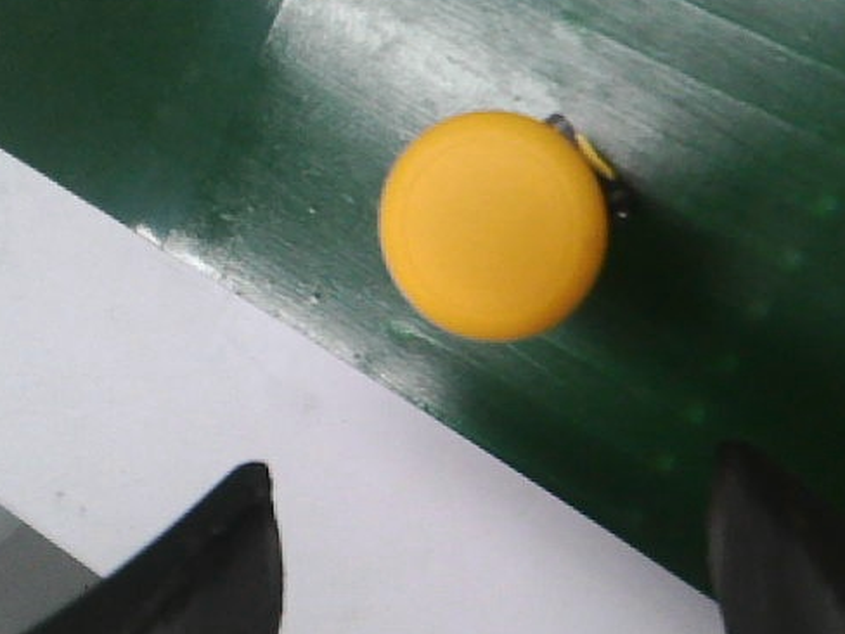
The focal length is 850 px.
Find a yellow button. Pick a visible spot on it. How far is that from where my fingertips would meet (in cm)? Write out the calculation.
Where the fingertips would meet: at (506, 520), depth ≈ 11.7 cm
Yellow button: at (492, 215), depth ≈ 13.9 cm
Ahead = object depth - fingertip depth = 13.9 - 11.7 = 2.2 cm
Right of the fingertips ≈ -0.2 cm
Down from the fingertips ≈ -4.4 cm
Distance = sqrt(ahead^2 + right^2 + down^2) = sqrt(2.2^2 + (-0.2)^2 + (-4.4)^2) = 4.9 cm
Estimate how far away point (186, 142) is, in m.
0.229
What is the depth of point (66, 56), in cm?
23.3
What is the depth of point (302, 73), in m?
0.222
